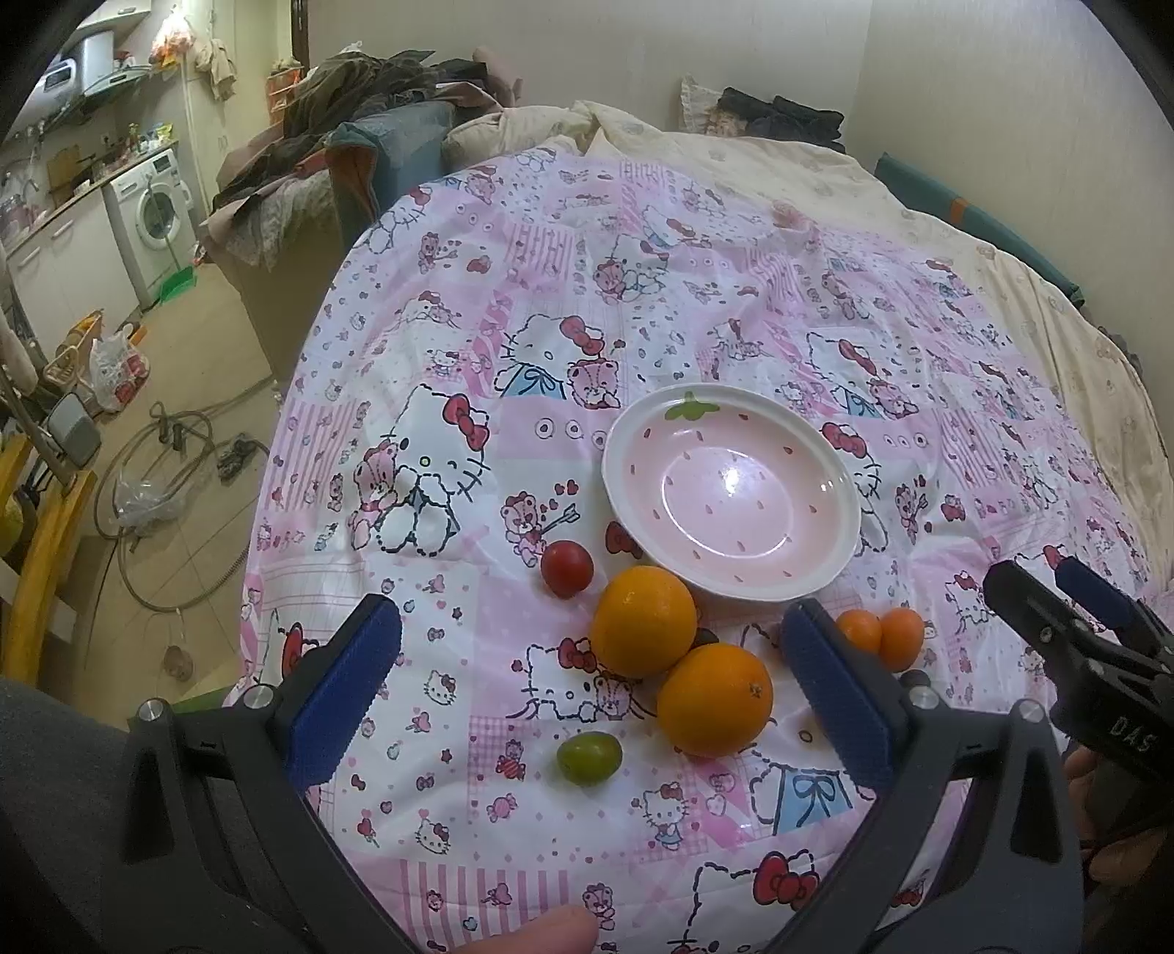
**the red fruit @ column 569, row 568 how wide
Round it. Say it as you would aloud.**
three centimetres

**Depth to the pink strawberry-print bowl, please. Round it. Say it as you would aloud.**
thirty-four centimetres

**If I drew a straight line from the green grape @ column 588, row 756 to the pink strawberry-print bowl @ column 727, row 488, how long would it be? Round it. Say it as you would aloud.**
twenty-two centimetres

